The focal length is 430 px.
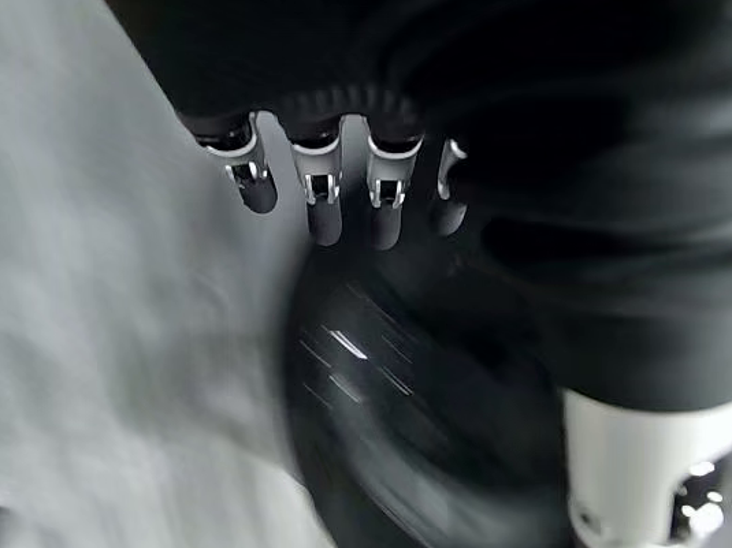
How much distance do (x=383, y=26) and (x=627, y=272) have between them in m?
0.050

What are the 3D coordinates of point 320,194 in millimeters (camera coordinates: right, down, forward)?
(-19, -33, 186)

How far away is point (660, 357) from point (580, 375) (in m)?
0.015

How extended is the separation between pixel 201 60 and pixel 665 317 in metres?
0.086

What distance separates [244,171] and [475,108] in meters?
0.127

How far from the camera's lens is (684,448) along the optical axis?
0.246 feet

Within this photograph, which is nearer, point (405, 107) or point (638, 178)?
point (638, 178)

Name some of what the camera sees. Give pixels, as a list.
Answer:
- dark door [415, 425]

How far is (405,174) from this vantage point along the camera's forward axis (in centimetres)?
15.2

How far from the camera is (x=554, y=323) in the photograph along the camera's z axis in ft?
0.254

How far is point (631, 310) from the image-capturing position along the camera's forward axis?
0.064 metres

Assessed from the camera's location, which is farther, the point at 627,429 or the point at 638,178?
the point at 627,429

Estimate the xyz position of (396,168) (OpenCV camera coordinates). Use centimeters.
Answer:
(1.0, -3.5, 14.8)

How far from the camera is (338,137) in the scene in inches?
6.22

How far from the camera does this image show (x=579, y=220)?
6.2cm

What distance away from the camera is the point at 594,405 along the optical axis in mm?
83

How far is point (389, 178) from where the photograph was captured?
0.155 m

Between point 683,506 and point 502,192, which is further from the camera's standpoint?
point 683,506
